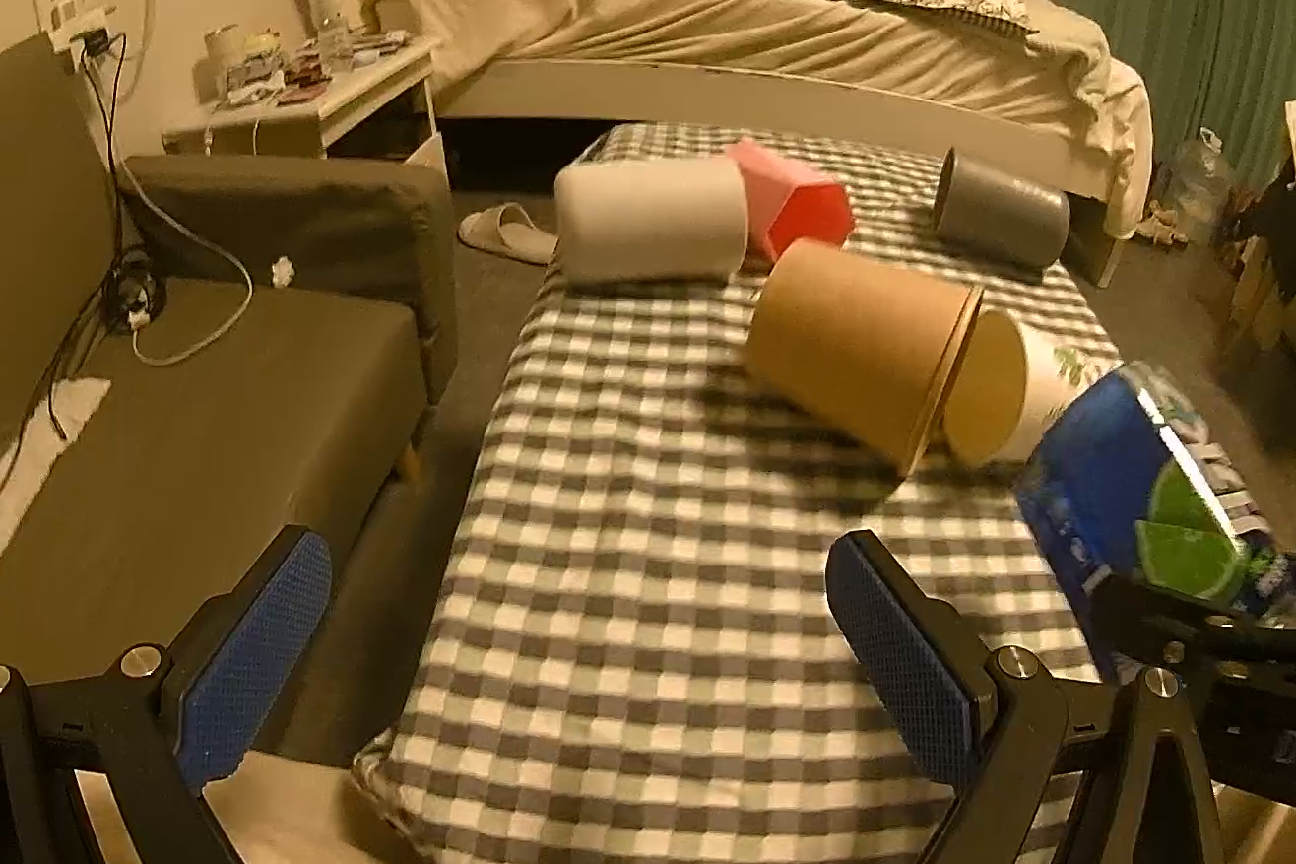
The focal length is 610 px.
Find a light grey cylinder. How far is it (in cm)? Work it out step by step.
Position in the image: (661, 218)
Opposite edges: (558, 225), (747, 216)
Size in pixels = sqrt((747 - 558)^2 + (225 - 216)^2) = 189 px
Real size ≈ 10.2 cm
Depth = focal length * real size / size in pixels = 610 * 10.2 / 189 = 32.9 cm
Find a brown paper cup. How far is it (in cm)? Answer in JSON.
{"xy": [864, 342], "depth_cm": 21.7}
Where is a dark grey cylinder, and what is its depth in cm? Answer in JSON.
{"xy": [984, 209], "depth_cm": 34.4}
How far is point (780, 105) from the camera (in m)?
1.16
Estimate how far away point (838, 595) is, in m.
0.10
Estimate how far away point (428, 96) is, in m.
1.22
